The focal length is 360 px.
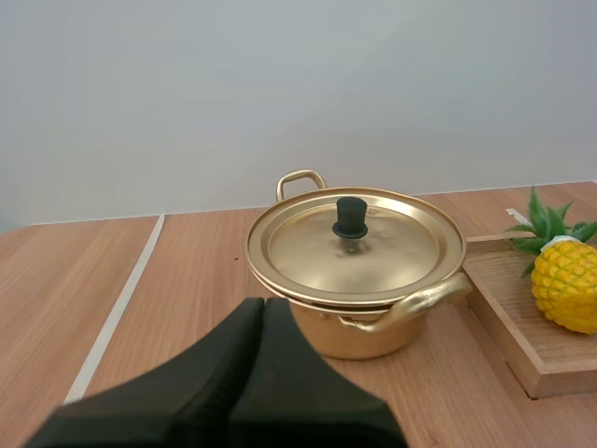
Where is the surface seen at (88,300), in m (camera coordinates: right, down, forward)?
(-0.210, 0.074, 0.348)

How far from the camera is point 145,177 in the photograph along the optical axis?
46.4cm

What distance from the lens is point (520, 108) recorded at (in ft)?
1.502

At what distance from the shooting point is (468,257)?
363mm

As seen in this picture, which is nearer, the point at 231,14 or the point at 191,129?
the point at 231,14

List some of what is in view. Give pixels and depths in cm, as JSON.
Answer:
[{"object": "black knob", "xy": [350, 216], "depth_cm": 27.3}, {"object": "gold pot", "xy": [359, 280], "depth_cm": 24.2}, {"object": "yellow toy pineapple", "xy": [563, 280], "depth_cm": 25.5}]

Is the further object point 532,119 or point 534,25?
point 532,119

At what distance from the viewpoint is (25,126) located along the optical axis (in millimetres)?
418

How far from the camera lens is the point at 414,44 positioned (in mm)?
408

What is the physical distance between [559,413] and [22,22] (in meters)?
0.569

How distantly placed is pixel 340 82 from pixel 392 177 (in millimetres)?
146

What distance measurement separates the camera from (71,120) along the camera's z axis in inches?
16.48

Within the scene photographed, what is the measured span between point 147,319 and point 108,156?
233 mm

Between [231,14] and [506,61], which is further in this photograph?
[506,61]

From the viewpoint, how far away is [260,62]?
0.404 metres

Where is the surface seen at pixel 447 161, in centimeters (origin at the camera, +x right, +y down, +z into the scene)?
(19.2, -8.3, 48.8)

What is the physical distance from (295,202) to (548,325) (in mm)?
233

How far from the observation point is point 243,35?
15.29 inches
